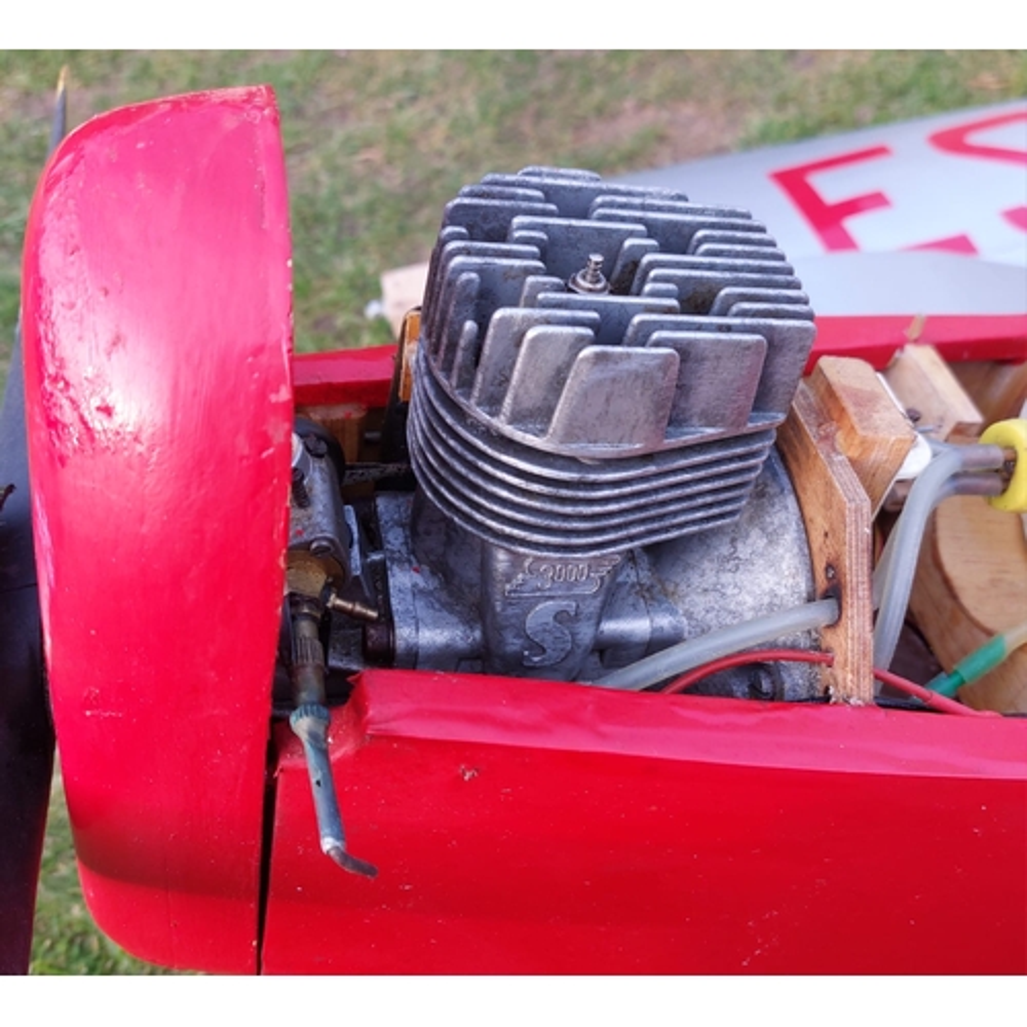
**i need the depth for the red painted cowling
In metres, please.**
0.26

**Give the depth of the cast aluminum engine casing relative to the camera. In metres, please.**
0.29

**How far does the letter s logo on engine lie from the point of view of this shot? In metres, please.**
0.33

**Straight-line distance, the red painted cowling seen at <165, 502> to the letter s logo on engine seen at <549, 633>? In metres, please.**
0.09

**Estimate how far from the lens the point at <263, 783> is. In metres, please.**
0.30

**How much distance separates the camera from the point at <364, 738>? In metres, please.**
0.29

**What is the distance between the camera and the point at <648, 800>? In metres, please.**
0.31

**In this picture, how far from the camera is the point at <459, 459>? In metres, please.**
0.30

